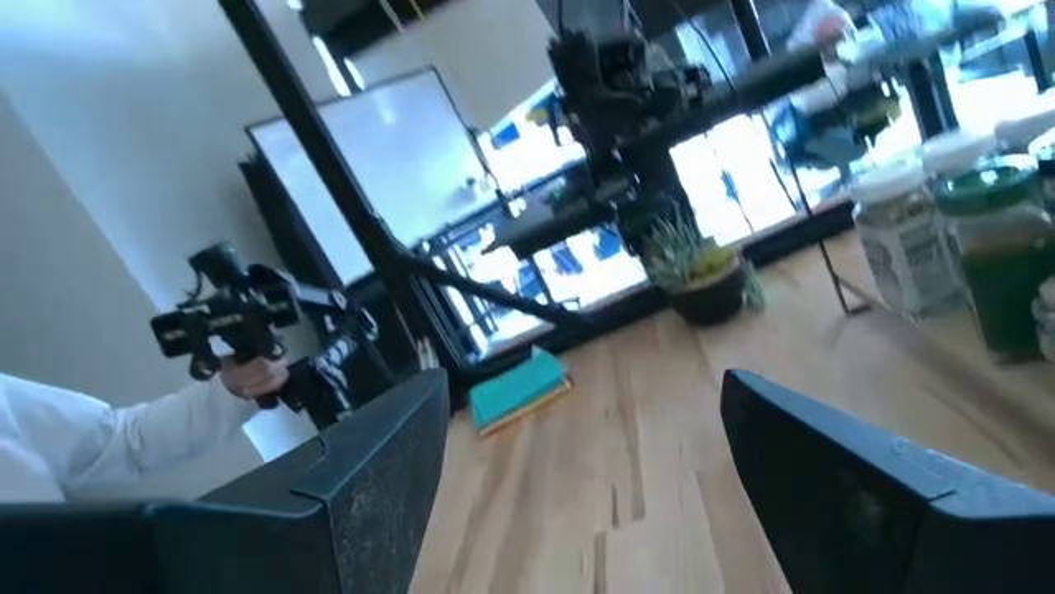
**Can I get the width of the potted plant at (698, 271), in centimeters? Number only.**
7.7

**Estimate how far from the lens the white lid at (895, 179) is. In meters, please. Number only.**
0.349

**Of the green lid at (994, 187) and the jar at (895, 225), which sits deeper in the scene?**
jar

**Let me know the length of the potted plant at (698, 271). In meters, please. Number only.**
0.148

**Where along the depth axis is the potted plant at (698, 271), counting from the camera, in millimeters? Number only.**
616

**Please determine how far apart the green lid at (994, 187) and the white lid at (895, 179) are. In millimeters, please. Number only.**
83

